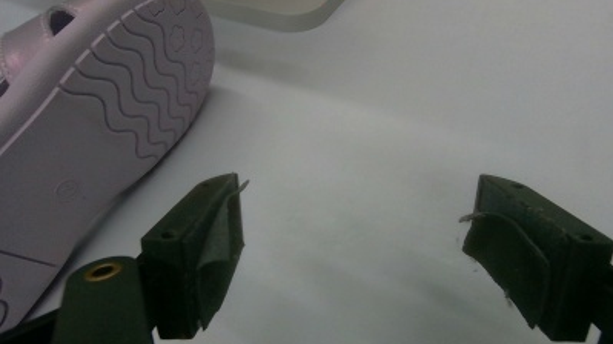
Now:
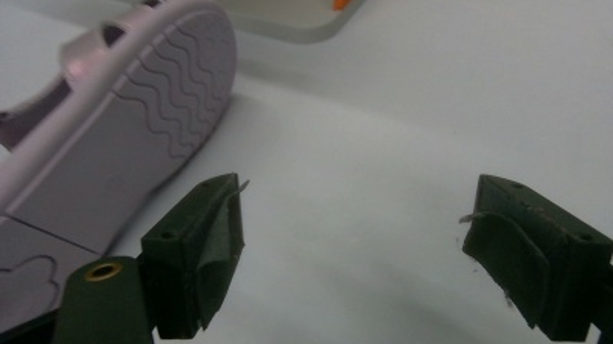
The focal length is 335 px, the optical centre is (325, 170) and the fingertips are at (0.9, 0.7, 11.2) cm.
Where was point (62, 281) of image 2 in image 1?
[12, 298]
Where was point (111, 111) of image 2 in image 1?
[58, 108]
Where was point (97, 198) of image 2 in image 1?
[49, 206]
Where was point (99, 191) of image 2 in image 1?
[50, 197]
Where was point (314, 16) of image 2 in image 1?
[300, 1]
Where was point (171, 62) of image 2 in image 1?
[131, 52]
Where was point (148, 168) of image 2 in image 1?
[111, 170]
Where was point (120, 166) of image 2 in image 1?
[75, 169]
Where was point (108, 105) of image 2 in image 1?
[52, 101]
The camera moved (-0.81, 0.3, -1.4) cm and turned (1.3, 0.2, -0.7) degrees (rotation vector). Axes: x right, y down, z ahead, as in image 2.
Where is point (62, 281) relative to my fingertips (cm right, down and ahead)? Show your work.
Same point in image 1: (12, 298)
Lens distortion: small
With the camera's turn undone = (12, 298) rotated by (-1.3, -0.2, 0.7) degrees = (5, 303)
Parallax in x = 5 - 62 = -57 px
Pixels from centre = 5 - 325 = -320 px
Depth = (focal length · move right - pixels from centre · move ahead) / parallax = (335 · (-0.81) - (-320) · (-1.4)) / (-57) = (-271.35 - 448) / (-57) = -719.35 / (-57) = 12.6 cm
Right of the camera = (x - centre x) · depth / focal length = (62 - 325) · 12.6 / 335 = -9.9 cm
Down from the camera = (y - centre y) · depth / focal length = (281 - 170) · 12.6 / 335 = 4.2 cm
From the fingertips = (right, down, depth) - fingertips = (-9.9, 4.2, 12.6) - (0.9, 0.7, 11.2) = (-10.8, 3.5, 1.4) cm
Between the fingers? no
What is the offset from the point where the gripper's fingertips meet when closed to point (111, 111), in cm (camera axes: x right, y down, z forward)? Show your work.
Same point in image 1: (58, 108)
Lens distortion: small
With the camera's turn undone = (58, 108) rotated by (-1.3, -0.2, 0.7) degrees = (58, 112)
Parallax in x = 58 - 111 = -53 px
Pixels from centre = 58 - 325 = -267 px
Depth = (focal length · move right - pixels from centre · move ahead) / parallax = (335 · (-0.81) - (-267) · (-1.4)) / (-53) = (-271.35 - 373.8) / (-53) = -645.15 / (-53) = 12.2 cm
Right of the camera = (x - centre x) · depth / focal length = (111 - 325) · 12.2 / 335 = -7.8 cm
Down from the camera = (y - centre y) · depth / focal length = (111 - 170) · 12.2 / 335 = -2.1 cm
From the fingertips = (right, down, depth) - fingertips = (-7.8, -2.1, 12.2) - (0.9, 0.7, 11.2) = (-8.7, -2.8, 1.0) cm
Between the fingers? no
